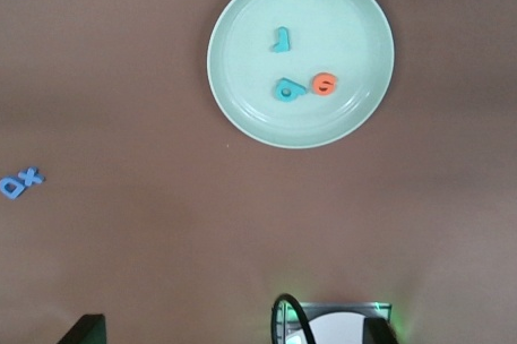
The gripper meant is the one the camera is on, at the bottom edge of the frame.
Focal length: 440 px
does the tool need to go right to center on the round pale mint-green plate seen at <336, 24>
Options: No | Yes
Yes
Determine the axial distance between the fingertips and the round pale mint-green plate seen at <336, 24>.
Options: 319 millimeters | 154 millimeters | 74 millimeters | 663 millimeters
319 millimeters
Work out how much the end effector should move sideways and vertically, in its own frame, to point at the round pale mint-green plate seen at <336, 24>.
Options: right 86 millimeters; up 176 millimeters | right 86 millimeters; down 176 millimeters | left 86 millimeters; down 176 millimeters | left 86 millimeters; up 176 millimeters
right 86 millimeters; up 176 millimeters
